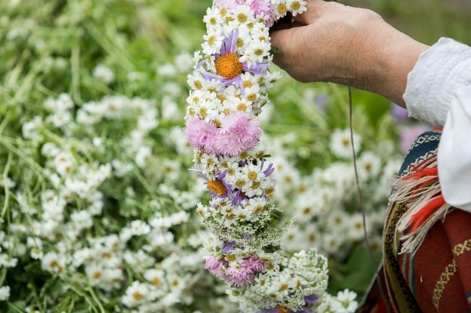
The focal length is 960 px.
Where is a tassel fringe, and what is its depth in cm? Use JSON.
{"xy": [419, 203], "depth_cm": 77.3}
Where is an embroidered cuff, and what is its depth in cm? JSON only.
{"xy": [437, 80], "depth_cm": 73.9}
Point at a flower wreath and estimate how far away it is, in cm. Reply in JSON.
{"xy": [249, 164], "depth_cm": 78.6}
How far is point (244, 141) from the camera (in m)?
0.764
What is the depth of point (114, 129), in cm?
110.8
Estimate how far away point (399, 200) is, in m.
0.795
